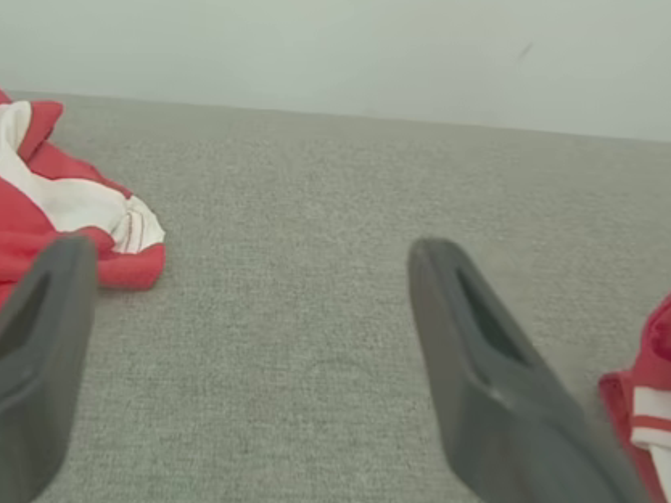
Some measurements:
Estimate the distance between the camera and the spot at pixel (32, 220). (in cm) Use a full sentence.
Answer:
Measured from the camera, the spot at pixel (32, 220) is 28.6 cm away.
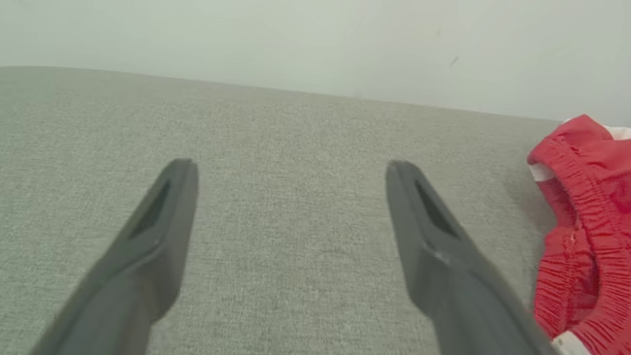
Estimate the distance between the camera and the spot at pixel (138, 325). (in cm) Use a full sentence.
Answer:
Measured from the camera, the spot at pixel (138, 325) is 7.4 cm away.
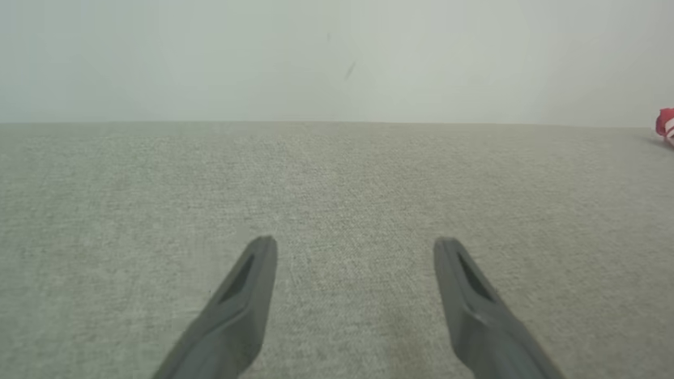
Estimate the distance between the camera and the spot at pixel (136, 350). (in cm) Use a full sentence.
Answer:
Measured from the camera, the spot at pixel (136, 350) is 9.8 cm away.
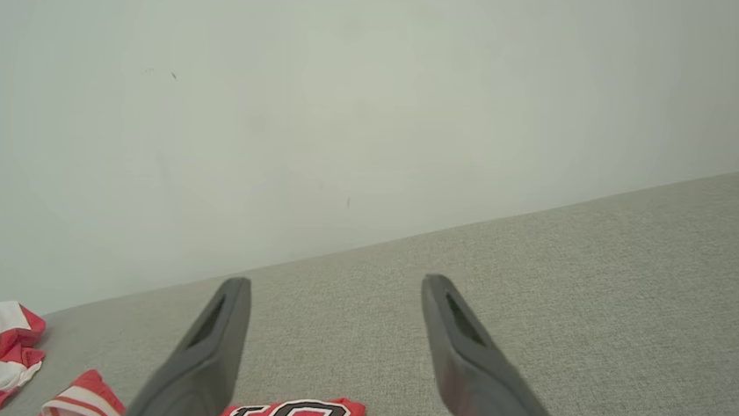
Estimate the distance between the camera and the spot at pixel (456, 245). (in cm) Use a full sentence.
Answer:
Measured from the camera, the spot at pixel (456, 245) is 43.0 cm away.
